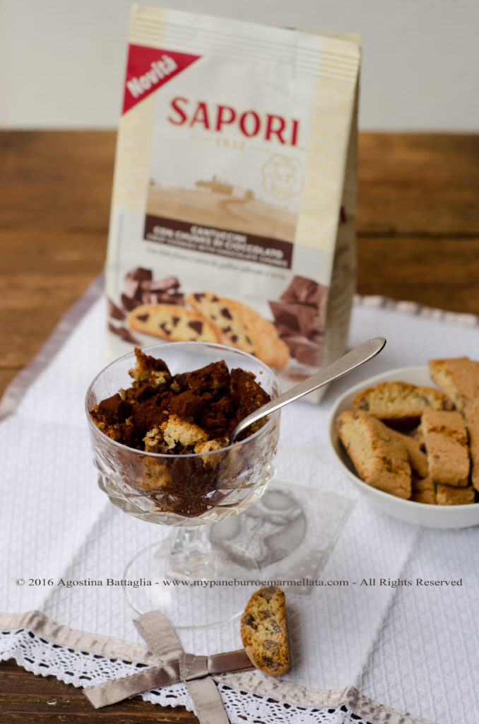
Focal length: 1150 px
**Question:** Estimate the camera's range to the cookie package at [234, 190]. Give it in cm.
**Answer:** 69.8

**Question:** Can you estimate how far the metal spoon at [315, 382] is from the cookie package at [234, 190]? Give it in cm.
**Answer:** 18.4

**Question:** Camera-to-metal spoon at [315, 382] range? Give it in cm.
**Answer:** 55.9

**Question:** How big is the depth gap between the point at [251, 228] and the glass dessert cup at [185, 495]? Give it in cm.
**Answer:** 16.8

**Question:** Given 46 cm, is the point at [80, 223] nearer the camera than that? Write 1 for yes and 0 for no.
**Answer:** 0

**Question:** From the glass dessert cup at [185, 495], how far is the point at [251, 228]? Give it in cm.
**Answer:** 22.4

**Question:** how far apart the point at [261, 232] and the point at [422, 571]
Give it in cm.
**Answer:** 22.8

**Question:** Find the depth of the point at [422, 571]. Give it in cm.
**Answer:** 60.3

